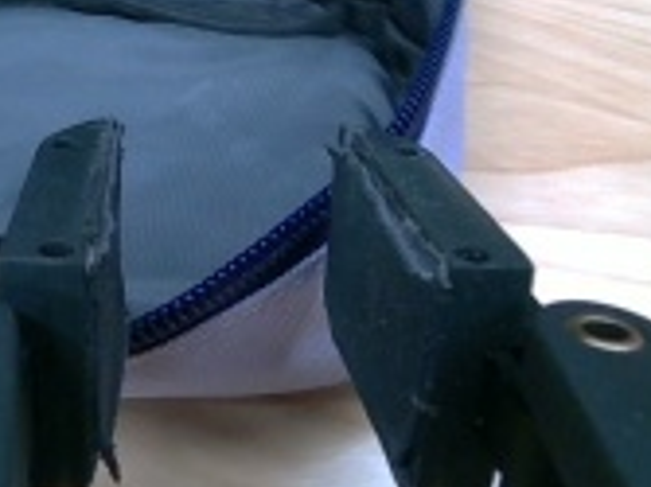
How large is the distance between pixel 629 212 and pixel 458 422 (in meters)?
0.101

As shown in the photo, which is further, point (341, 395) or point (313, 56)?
point (313, 56)

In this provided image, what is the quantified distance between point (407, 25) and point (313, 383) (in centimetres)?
8.5

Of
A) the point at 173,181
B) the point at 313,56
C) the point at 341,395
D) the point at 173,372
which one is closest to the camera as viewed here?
the point at 173,372

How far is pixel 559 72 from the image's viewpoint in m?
0.191

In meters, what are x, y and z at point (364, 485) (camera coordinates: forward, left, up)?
(0.139, -0.005, -0.037)

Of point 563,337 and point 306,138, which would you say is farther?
point 306,138

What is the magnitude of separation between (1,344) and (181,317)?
0.133 feet

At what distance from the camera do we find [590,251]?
16.6cm

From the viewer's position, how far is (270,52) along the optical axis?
0.620ft

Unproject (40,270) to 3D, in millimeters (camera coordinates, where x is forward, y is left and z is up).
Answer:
(71, 24, -2)

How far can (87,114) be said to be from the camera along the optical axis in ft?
0.577

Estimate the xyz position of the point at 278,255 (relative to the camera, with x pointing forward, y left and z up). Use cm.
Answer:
(11.0, 0.6, -0.1)

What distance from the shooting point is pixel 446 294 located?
0.077 m

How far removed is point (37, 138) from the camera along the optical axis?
0.171 meters

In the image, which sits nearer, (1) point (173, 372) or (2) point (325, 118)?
(1) point (173, 372)

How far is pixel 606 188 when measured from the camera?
17.4 cm

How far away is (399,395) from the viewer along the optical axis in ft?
0.280

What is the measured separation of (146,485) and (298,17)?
4.32 inches

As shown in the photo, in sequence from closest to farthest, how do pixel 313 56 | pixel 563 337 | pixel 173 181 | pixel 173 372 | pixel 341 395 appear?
1. pixel 563 337
2. pixel 173 372
3. pixel 341 395
4. pixel 173 181
5. pixel 313 56

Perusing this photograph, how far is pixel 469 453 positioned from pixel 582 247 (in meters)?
0.090

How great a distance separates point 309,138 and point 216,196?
24 mm

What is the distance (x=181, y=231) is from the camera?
16.1cm
